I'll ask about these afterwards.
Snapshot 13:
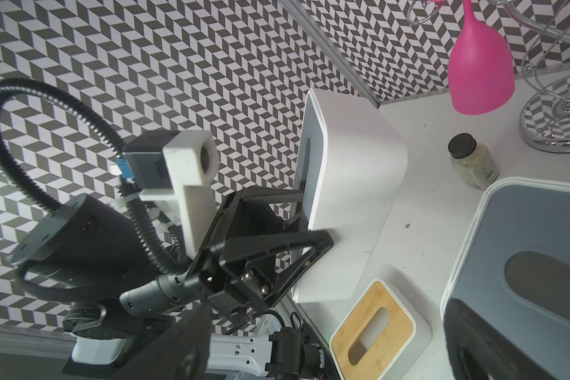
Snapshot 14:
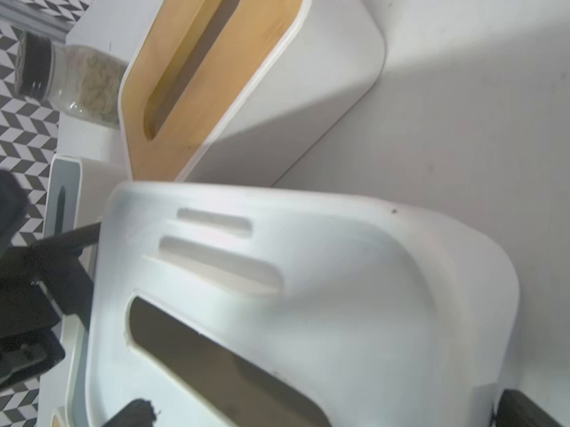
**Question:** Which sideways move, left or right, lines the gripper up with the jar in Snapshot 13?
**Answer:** Right

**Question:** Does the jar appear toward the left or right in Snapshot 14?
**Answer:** Left

